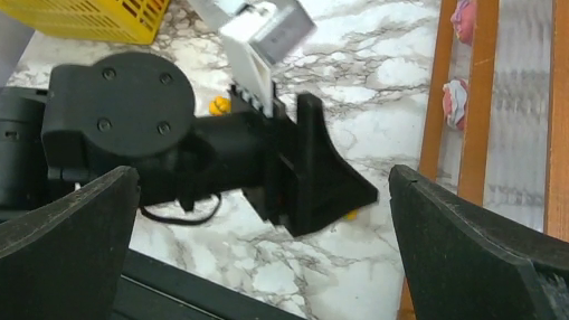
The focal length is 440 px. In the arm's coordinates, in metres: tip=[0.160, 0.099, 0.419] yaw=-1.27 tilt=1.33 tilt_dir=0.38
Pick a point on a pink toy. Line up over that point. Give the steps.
Pink toy: at (456, 88)
Going straight down, the gripper lands at: (383, 280)
Error right in the picture ≈ 0.109 m
Error up in the picture ≈ 0.188 m
Picture right, in the arm's axes = (cos(yaw), sin(yaw)) = (cos(-1.27), sin(-1.27)) = (0.296, -0.955)
Picture up, in the arm's axes = (-sin(yaw), cos(yaw)) = (0.955, 0.296)
Move = error right * picture right + error up * picture up = 0.109 * (0.296, -0.955) + 0.188 * (0.955, 0.296) = (0.212, -0.048) m
New position = tip + move = (0.160, 0.099) + (0.212, -0.048) = (0.372, 0.051) m
Distance to move = sqrt(0.212^2 + (-0.048)^2) = 0.217 m
Lined up already (within 0.02 m)? 0.217 >= 0.02, so no
